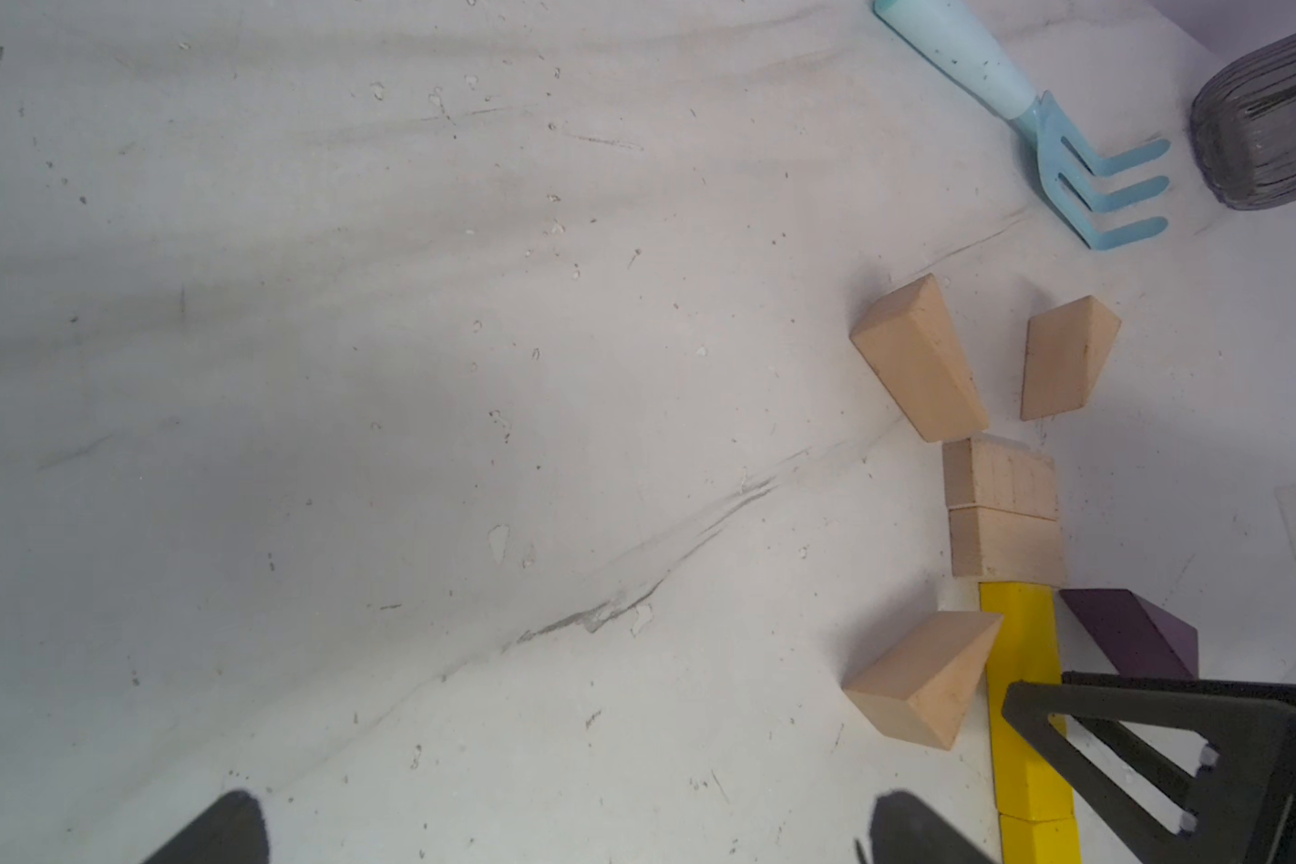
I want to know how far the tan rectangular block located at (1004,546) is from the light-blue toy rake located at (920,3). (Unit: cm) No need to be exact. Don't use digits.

twenty-five centimetres

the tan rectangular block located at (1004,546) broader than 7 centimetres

no

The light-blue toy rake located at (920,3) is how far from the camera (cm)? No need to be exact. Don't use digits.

thirty centimetres

